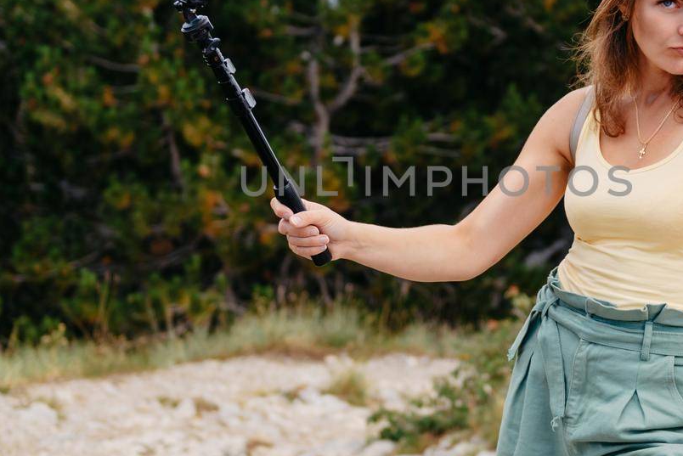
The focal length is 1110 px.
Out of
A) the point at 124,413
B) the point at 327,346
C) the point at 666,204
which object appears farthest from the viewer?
the point at 327,346

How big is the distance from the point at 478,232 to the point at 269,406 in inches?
186

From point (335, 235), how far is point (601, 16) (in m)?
0.75

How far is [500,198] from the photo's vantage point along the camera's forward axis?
2.44 metres

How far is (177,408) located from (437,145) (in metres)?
3.64

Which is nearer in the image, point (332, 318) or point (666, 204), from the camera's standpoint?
point (666, 204)

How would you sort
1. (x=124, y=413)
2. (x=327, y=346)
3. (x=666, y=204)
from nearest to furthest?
(x=666, y=204)
(x=124, y=413)
(x=327, y=346)

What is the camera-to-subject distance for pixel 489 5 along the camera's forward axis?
9.43m

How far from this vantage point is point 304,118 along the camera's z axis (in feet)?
31.2

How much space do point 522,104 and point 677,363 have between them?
7001 millimetres

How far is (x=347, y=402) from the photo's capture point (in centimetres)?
710

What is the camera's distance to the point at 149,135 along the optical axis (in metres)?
9.34

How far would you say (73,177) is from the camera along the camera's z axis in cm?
1032

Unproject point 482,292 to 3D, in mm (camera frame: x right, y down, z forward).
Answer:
(1229, 564, 9632)

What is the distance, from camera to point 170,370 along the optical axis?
306 inches

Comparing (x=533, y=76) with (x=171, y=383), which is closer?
(x=171, y=383)

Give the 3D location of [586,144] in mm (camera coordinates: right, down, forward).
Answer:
(511, -173, 2270)

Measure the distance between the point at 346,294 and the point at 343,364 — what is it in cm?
216

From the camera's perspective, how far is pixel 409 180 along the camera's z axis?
9740 mm

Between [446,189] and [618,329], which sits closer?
[618,329]

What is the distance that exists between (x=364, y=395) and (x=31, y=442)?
2.08 metres

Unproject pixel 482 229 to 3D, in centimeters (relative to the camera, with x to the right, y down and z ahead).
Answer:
(31, 0, 242)

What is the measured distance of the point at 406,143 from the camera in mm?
9004
